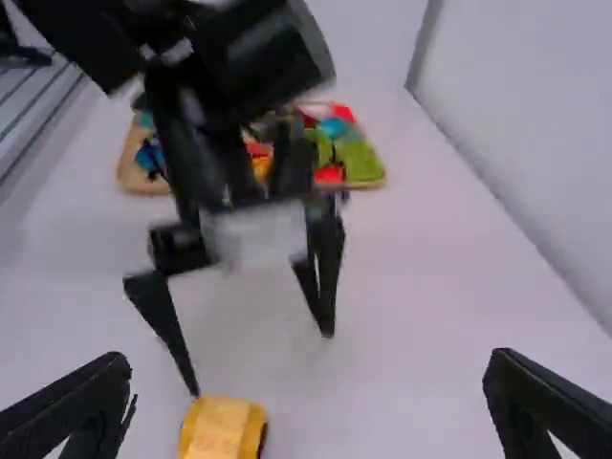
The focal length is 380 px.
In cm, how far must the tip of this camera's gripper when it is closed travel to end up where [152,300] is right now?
13.6

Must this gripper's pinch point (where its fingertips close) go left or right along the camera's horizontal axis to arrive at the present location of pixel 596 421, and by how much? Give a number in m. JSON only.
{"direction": "right", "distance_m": 0.046}

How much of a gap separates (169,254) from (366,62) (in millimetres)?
737

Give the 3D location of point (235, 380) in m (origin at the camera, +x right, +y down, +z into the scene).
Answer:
(-0.061, 0.125, 0.320)

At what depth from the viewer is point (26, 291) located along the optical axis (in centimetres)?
36.0

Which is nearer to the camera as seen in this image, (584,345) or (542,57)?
(584,345)

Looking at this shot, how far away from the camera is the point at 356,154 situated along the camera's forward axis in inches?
22.27

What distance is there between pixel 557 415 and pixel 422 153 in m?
0.622

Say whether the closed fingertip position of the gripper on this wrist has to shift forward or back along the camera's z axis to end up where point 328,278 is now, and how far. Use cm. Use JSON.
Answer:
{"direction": "forward", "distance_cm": 16.1}

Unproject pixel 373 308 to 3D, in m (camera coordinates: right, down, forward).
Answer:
(0.069, 0.078, 0.392)

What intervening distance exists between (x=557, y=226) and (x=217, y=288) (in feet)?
1.449

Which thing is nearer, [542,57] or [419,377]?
[419,377]

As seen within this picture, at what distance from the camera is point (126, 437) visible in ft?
0.914

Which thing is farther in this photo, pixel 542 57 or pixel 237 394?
pixel 542 57

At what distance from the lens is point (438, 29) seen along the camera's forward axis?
0.770 meters

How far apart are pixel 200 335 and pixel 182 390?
0.174ft

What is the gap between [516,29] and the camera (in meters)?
0.560

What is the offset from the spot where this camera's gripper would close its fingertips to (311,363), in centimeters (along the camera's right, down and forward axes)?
(0.3, 8.2, 24.4)

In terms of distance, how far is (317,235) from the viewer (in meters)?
0.248

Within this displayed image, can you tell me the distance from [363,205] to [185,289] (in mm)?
263

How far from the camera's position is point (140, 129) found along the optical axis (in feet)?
1.941

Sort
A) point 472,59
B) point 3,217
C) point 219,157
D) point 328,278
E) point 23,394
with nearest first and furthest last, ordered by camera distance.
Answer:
1. point 219,157
2. point 328,278
3. point 23,394
4. point 3,217
5. point 472,59

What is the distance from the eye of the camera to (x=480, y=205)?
0.554 metres

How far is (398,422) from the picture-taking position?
30.8 centimetres

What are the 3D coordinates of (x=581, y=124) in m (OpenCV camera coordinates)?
(0.339, -0.135, 0.458)

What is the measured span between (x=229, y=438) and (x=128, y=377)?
183mm

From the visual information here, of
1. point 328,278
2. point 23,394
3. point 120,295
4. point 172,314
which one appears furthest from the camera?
point 120,295
